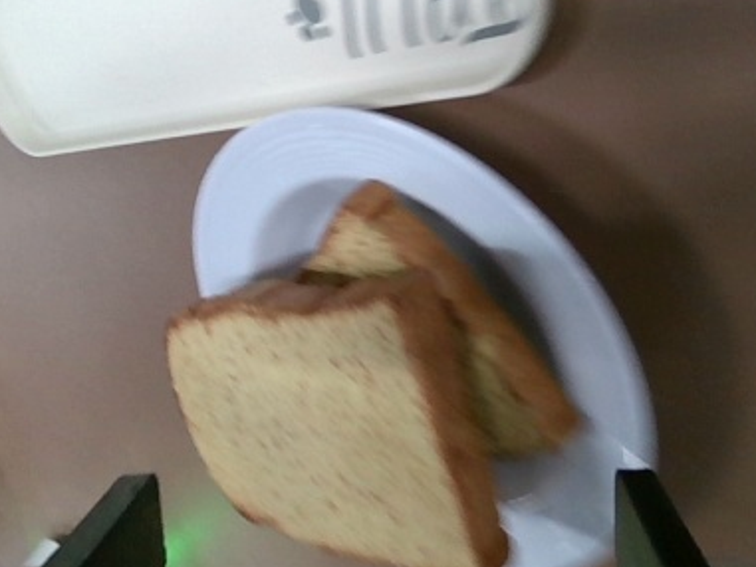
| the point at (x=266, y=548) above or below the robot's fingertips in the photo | below |
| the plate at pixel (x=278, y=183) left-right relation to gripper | left |
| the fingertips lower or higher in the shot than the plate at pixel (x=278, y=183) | lower |
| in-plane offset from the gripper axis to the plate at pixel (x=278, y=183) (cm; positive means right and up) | -5.3, 5.1 |
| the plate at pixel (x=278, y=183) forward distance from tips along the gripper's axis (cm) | 15.3 |
